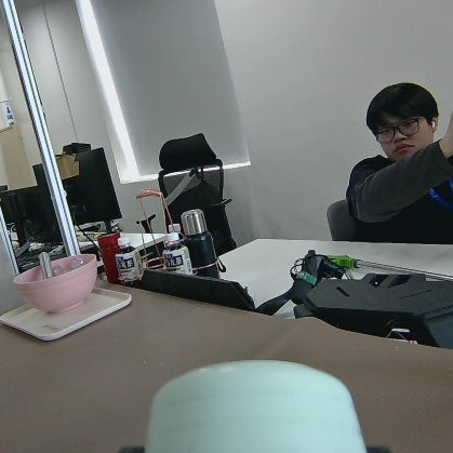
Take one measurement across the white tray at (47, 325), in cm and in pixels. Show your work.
Real size ≈ 25.7 cm
Opposite edges: (16, 328), (130, 299)
Apparent size = √((130 − 16)² + (328 − 299)²) = 118 px
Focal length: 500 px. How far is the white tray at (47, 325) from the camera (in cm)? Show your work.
Distance = focal length × real size ÷ apparent size = 500 × 25.7 ÷ 118 = 108.9 cm
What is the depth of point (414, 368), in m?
0.611
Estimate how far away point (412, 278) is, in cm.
83.8
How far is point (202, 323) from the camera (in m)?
0.906
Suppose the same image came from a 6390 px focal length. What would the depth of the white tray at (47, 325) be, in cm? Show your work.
Distance = focal length × real size ÷ apparent size = 6390 × 25.7 ÷ 118 = 1391.7 cm
